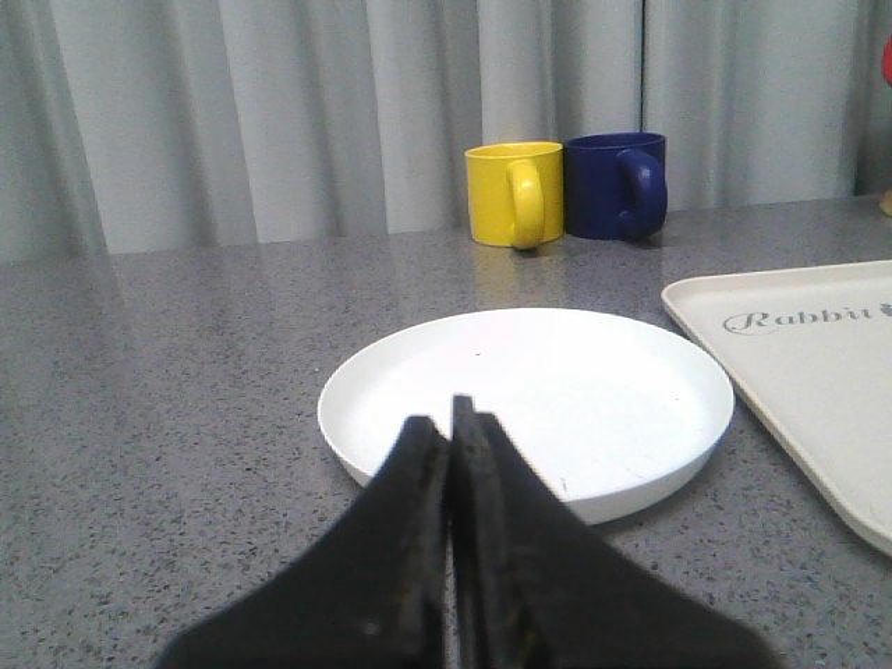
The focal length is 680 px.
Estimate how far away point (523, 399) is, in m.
0.340
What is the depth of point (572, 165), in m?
0.593
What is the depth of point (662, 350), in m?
0.346
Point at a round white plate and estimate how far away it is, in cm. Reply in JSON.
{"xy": [615, 407], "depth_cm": 32.2}
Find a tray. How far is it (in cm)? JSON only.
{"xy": [800, 337], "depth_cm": 37.0}
